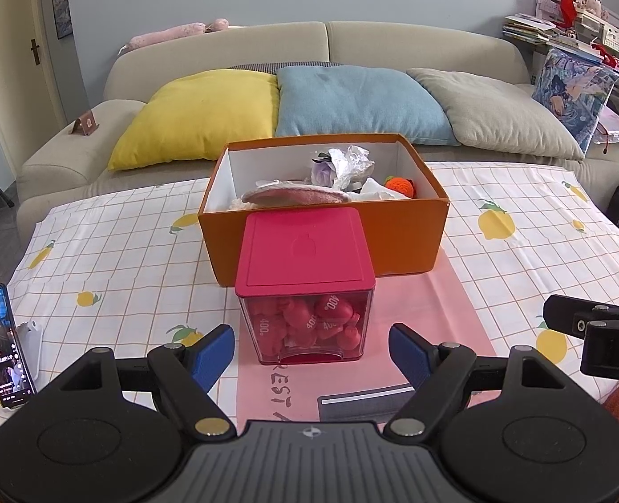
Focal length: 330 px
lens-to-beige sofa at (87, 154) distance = 77 cm.
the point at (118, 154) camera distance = 68 cm.
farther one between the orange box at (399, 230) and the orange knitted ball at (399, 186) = The orange knitted ball.
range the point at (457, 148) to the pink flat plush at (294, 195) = 56 cm.
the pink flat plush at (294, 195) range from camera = 34 cm.
